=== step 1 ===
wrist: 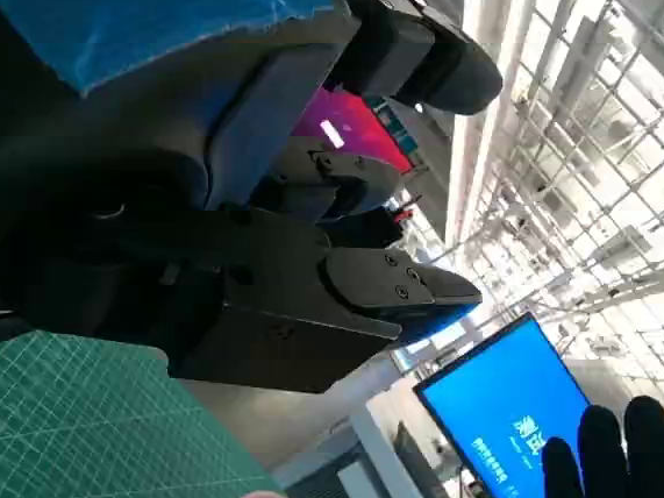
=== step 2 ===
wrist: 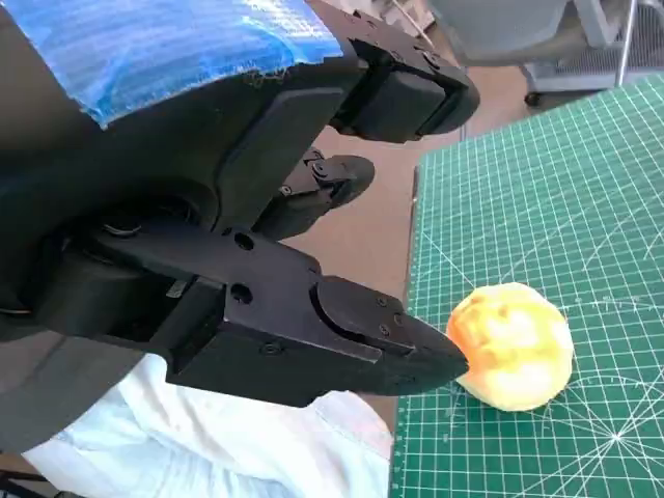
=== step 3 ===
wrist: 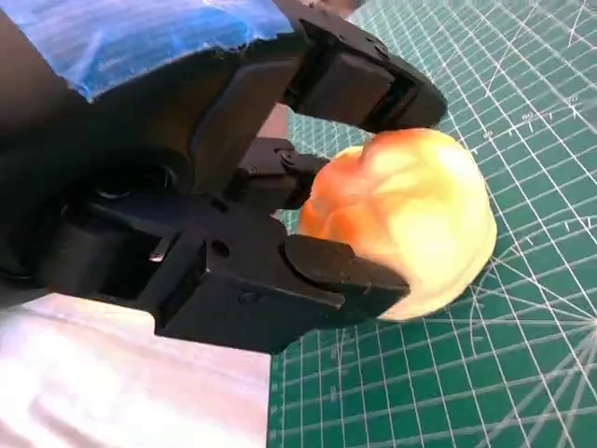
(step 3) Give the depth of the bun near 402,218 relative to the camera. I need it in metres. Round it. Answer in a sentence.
The camera's distance to the bun near 402,218 comes out to 0.10 m.
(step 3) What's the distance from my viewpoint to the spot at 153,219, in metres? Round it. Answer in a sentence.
The distance from the camera to the spot at 153,219 is 0.06 m.
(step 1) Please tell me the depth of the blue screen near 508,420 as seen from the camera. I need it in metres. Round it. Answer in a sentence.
In camera coordinates, the blue screen near 508,420 has a depth of 1.13 m.
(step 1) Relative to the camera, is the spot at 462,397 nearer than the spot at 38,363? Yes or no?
No
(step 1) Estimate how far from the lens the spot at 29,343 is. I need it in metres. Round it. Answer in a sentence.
The camera sees the spot at 29,343 at a depth of 0.31 m.
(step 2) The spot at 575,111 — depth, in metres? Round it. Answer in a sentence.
The camera sees the spot at 575,111 at a depth of 0.40 m.
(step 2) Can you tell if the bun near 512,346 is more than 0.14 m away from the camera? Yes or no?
Yes
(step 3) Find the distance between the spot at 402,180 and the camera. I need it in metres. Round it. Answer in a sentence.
The spot at 402,180 is at a depth of 0.10 m.
